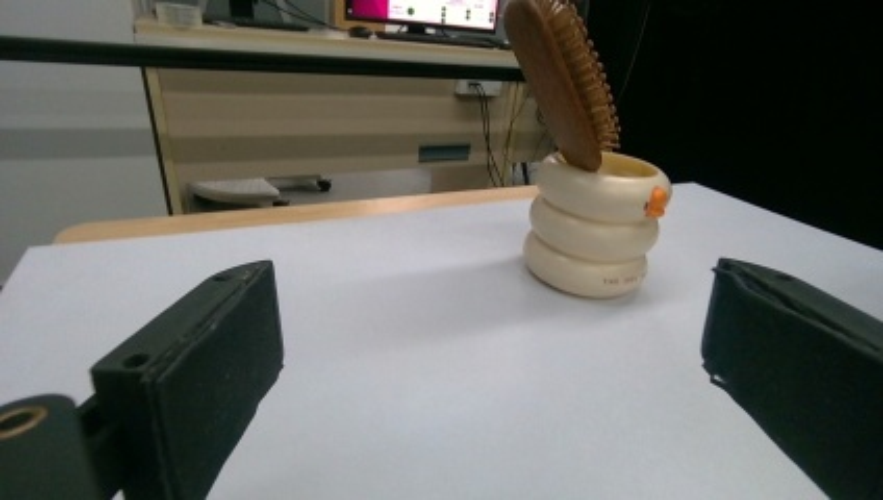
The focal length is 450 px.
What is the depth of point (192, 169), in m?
1.331
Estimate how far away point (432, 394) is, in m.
0.250
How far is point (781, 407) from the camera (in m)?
0.073
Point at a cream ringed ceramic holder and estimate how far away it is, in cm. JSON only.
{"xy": [596, 209], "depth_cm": 32.3}
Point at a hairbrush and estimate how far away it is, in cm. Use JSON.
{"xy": [546, 32], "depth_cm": 27.2}
